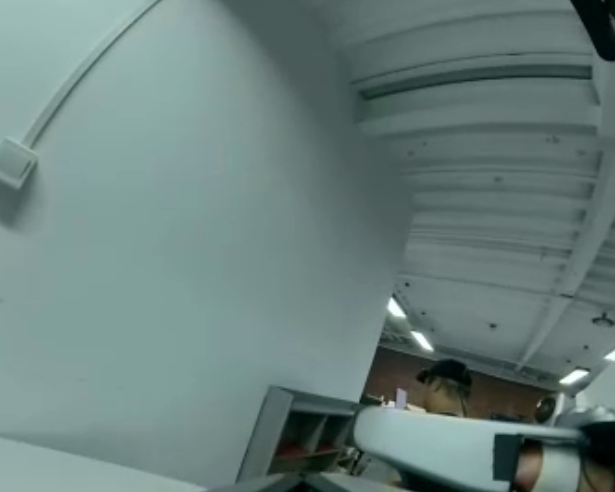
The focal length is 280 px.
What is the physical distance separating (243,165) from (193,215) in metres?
0.248

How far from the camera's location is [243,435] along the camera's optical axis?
88.3cm

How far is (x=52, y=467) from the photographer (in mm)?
307

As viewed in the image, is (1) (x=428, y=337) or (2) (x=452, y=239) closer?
(2) (x=452, y=239)

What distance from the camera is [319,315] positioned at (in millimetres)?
1253

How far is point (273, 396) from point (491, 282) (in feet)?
8.222

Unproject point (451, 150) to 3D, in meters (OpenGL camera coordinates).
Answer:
(0.832, 0.597, -1.619)

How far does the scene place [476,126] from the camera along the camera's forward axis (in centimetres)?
142.0

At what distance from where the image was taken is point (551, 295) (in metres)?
2.149

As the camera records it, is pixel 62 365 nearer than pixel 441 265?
Yes

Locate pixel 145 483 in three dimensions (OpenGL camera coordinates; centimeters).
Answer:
(-35.7, -48.3, -39.6)

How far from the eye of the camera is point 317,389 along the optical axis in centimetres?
125.7

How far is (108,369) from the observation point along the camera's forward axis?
1.840 ft

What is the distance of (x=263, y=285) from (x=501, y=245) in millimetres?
2033

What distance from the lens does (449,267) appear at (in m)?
2.625

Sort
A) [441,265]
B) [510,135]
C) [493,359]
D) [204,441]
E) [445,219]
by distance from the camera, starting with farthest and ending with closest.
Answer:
[493,359], [441,265], [445,219], [510,135], [204,441]

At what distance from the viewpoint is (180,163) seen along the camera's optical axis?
752mm

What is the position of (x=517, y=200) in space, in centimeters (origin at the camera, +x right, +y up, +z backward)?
(135.8, 37.3, -166.9)

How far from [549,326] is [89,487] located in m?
3.621

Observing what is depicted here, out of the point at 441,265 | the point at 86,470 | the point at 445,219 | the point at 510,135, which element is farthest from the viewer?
the point at 441,265

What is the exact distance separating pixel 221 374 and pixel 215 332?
15.4 centimetres

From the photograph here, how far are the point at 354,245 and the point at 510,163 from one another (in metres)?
1.059
